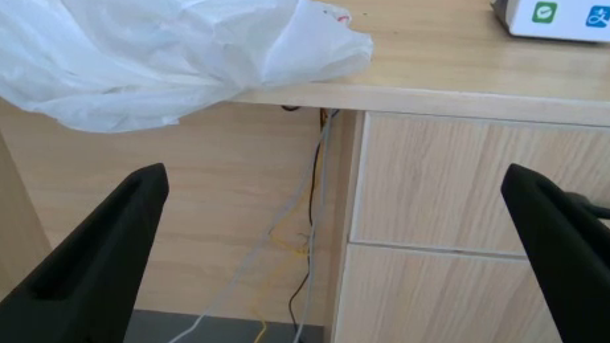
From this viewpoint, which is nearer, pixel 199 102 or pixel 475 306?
pixel 199 102

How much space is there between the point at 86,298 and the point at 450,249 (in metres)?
0.367

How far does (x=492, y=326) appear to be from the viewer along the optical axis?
0.440 meters

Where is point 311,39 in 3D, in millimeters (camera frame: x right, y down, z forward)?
(3, -70, 233)

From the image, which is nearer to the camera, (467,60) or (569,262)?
(569,262)

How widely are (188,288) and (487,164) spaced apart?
980 mm

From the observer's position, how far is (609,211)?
1.104 feet

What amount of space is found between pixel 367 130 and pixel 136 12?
0.577ft

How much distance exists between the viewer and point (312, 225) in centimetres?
95.0

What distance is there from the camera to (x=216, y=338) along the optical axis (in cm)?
113.4

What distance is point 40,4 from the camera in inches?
10.18

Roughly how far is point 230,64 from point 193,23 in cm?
2.5

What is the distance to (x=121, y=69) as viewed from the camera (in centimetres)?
25.1

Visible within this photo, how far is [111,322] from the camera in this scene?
0.291 feet

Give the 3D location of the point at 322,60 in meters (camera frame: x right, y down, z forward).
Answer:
(0.009, -0.060, 0.237)

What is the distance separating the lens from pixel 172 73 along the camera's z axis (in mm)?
248

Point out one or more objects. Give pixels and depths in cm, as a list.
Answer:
- bag [148, 35]: 23.2 cm
